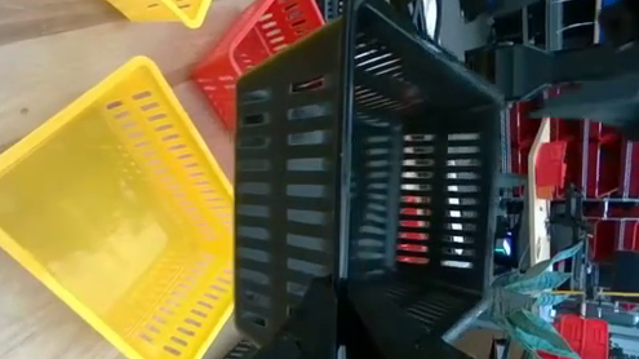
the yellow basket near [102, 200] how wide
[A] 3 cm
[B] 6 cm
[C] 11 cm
C
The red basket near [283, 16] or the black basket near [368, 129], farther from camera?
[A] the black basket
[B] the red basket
B
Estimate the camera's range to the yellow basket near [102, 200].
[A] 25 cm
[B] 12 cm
A
